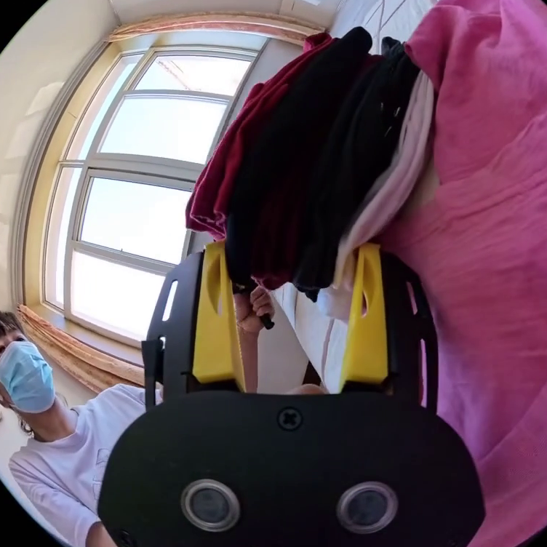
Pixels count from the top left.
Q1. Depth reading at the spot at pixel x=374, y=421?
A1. Somewhere near 4.2 cm.

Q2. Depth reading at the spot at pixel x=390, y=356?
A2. Somewhere near 6.1 cm.

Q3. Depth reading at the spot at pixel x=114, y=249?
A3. Somewhere near 146.6 cm.

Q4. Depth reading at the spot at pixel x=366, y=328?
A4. Somewhere near 7.0 cm.

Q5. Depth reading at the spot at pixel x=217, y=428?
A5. Somewhere near 4.4 cm.

